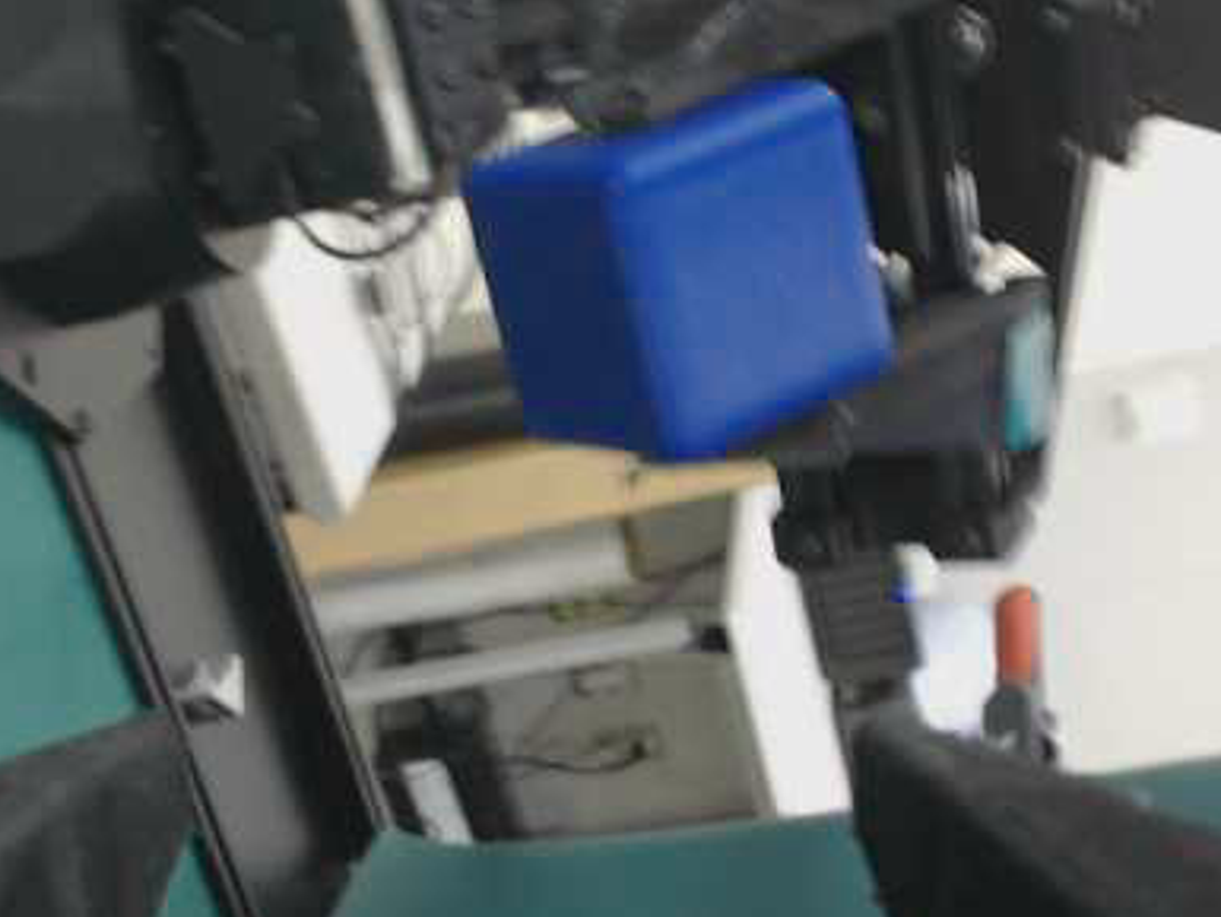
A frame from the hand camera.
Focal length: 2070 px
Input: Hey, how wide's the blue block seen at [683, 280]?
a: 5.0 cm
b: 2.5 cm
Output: a
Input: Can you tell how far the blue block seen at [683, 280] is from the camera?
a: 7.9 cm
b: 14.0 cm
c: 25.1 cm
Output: c
